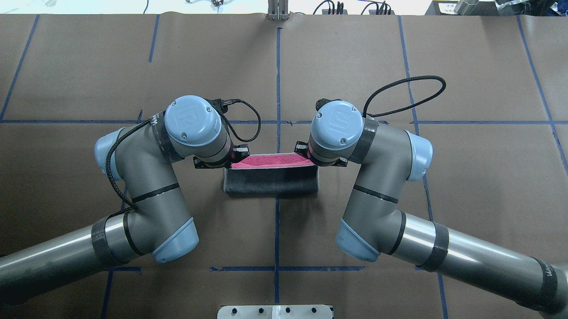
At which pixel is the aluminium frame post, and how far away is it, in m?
(278, 9), 0.989 m
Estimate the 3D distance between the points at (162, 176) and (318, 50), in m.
0.69
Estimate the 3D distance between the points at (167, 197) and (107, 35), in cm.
79.7
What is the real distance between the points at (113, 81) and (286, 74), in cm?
52.6
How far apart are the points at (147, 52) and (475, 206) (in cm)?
105.3
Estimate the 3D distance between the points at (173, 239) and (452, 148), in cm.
76.9
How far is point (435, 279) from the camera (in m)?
0.75
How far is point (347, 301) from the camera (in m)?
0.73
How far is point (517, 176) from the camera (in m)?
0.85
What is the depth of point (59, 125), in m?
0.89
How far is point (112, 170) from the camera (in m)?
0.48
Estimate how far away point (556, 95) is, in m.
0.94
